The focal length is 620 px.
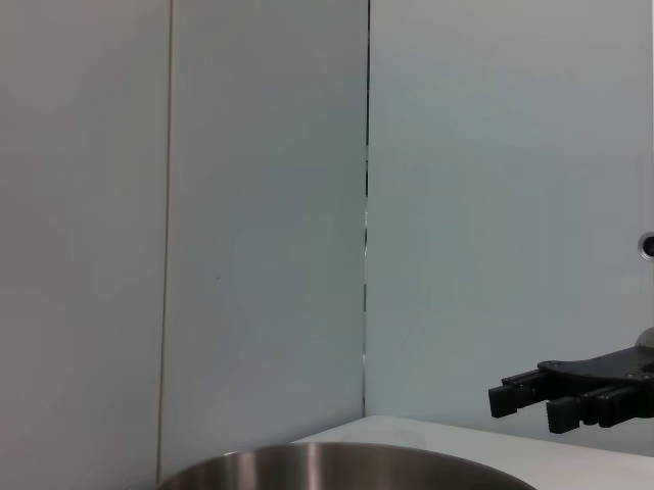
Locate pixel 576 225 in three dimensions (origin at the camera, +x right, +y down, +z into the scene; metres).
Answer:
(0.327, -0.029, 0.800)

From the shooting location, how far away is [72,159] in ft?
1.793

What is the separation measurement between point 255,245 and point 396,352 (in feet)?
0.985

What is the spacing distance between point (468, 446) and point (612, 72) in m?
0.500

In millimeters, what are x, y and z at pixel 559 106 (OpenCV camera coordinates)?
(312, -184, 818)

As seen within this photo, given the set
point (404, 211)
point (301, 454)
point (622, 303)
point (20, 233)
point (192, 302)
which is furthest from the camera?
point (404, 211)

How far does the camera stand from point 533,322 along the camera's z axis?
0.821 metres

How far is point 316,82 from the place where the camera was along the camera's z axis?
2.780ft

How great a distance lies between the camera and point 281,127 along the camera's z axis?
787 millimetres

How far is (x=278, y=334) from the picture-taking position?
2.550 ft

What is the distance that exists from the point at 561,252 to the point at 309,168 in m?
0.345

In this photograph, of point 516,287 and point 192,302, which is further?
point 516,287

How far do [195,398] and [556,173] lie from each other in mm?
531

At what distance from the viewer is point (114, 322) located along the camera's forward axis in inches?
22.93

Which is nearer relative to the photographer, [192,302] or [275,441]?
[192,302]

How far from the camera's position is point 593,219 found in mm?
790

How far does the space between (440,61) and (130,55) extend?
1.570ft

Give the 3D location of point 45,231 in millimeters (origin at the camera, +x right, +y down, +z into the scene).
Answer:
(-230, -14, 526)

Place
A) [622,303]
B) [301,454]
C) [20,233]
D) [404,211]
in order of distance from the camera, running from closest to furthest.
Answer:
[301,454] → [20,233] → [622,303] → [404,211]

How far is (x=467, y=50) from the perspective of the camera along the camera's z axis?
88.5 cm

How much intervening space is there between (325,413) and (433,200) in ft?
1.111

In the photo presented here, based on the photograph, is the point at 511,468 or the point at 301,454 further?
the point at 511,468

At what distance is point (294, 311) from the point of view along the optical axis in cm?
80.5
